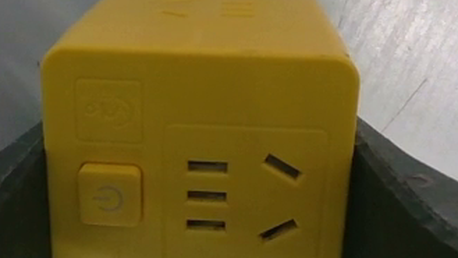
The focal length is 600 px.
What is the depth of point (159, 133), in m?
0.110
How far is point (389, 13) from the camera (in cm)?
20.5
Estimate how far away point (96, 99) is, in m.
0.109
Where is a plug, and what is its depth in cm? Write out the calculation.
Pixel: (202, 81)
Edge pixels: (46, 148), (349, 160)
Apparent size = sqrt((349 - 46)^2 + (160 - 148)^2) = 303 px
True size: about 5.6 cm
Depth = focal length * true size / apparent size = 600 * 5.6 / 303 = 11.1 cm
